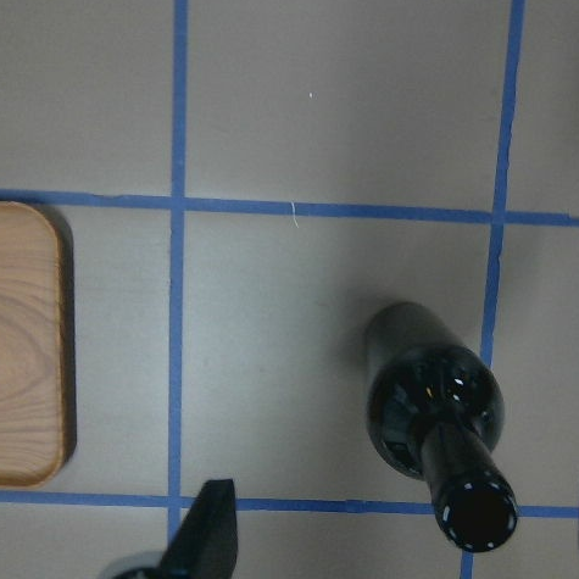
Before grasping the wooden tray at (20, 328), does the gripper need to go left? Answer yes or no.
yes
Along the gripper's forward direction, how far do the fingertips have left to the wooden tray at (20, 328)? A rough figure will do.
27 centimeters.
